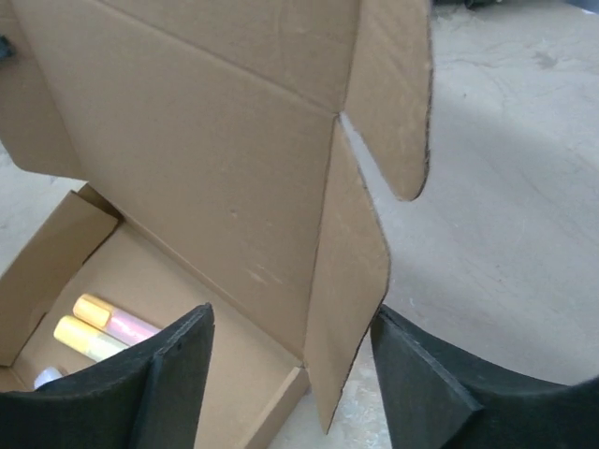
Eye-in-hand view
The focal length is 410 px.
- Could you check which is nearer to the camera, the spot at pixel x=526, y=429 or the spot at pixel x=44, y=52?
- The spot at pixel x=526, y=429.
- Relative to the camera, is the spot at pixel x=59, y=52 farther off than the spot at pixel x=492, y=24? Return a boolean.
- False
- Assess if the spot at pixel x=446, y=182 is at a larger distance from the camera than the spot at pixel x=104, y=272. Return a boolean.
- False
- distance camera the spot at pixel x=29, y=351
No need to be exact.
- 41 cm.
